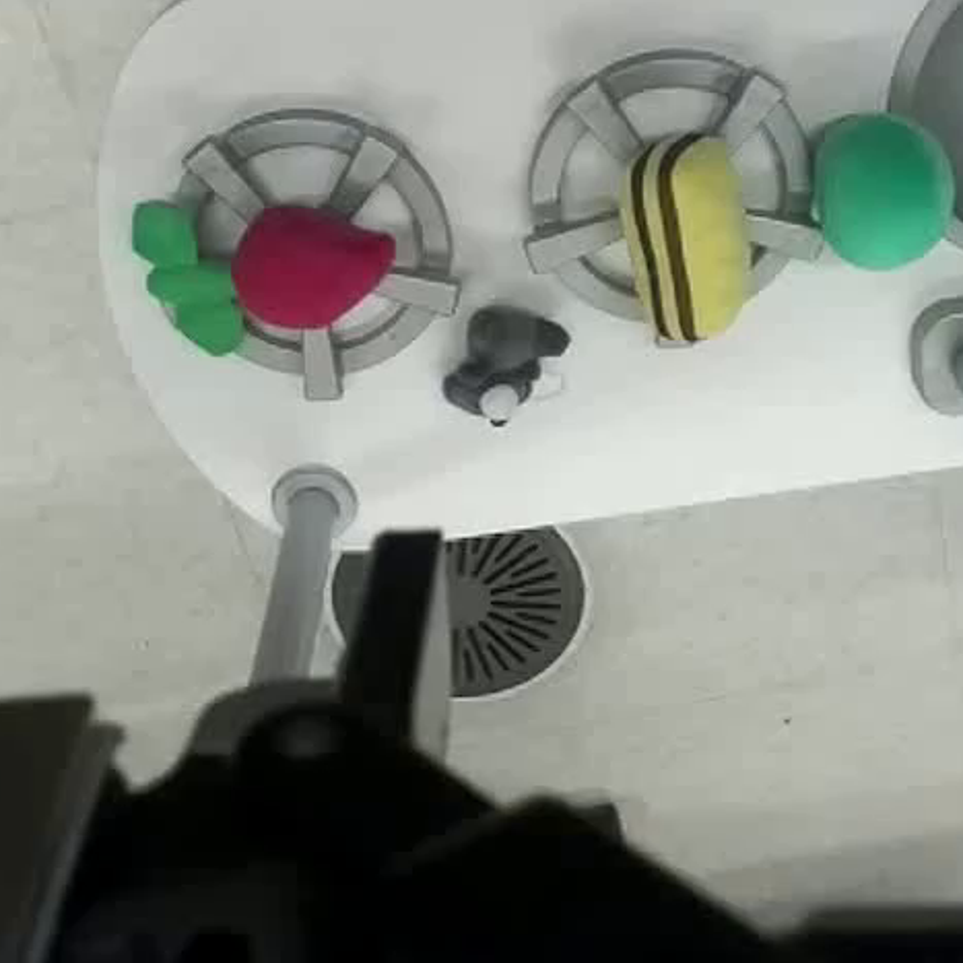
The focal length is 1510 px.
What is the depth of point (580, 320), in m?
0.735
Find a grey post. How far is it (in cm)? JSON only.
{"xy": [304, 590], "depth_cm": 73.5}
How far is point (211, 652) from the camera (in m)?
1.516
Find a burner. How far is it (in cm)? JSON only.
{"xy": [605, 118], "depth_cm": 66.0}
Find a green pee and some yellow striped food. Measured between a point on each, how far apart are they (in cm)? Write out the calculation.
Green pee: pixel (883, 188), depth ≈ 65.7 cm
Yellow striped food: pixel (687, 238), depth ≈ 64.0 cm
Offset in the image plane ≈ 8.9 cm
Depth offset = 65.7 - 64.0 = 1.7 cm
Straight-line distance = √(offset in the image plane² + depth offset²) = √(8.9² + 1.7²) = 9.1 cm
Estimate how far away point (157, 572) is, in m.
1.467
